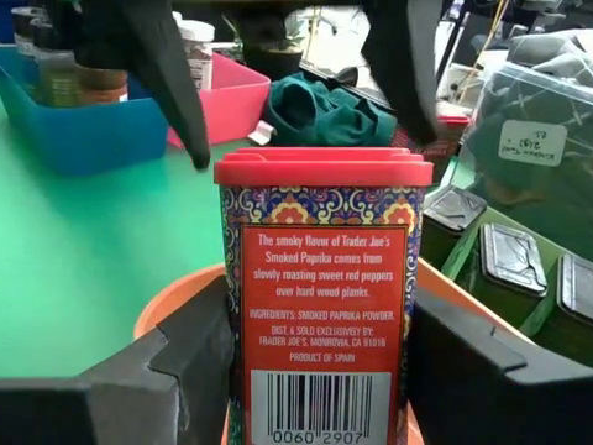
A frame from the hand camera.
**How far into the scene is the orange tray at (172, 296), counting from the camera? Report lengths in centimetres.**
16.4cm

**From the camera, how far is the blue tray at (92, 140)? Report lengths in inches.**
13.9in

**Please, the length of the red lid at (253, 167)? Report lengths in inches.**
1.6in

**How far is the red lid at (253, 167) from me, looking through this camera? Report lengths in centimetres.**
7.7cm

